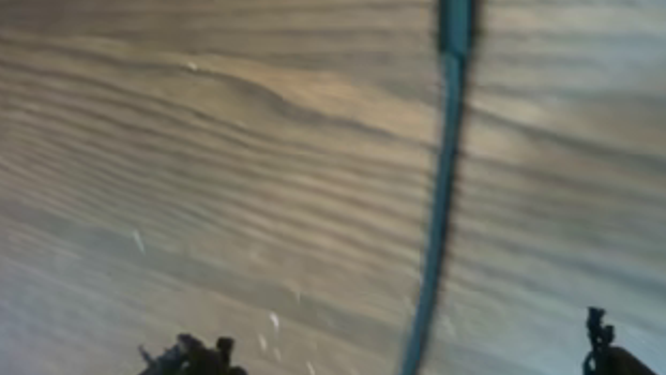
**Question:** Quick one: depth of the spot at (538, 106) (millimetres)?
**Answer:** 169

**Question:** Let me know the depth of the spot at (607, 286). Measure in millimetres.
**Answer:** 171

**Question:** Which one is more distant from the lens: the spot at (568, 277) or the spot at (230, 258)?
**Answer:** spot at (230, 258)

**Question:** Range to the spot at (585, 183) (millimetres)?
**Answer:** 167

**Question:** What's the distance to the spot at (527, 99) from the camera position (millimetres)?
**Answer:** 171

**Question:** How far is the spot at (251, 228) from me, looking through this camera (millimetres)?
**Answer:** 236

**Question:** Using depth, how far is the spot at (527, 99) from the spot at (607, 286) (millimetres)?
**Answer:** 51

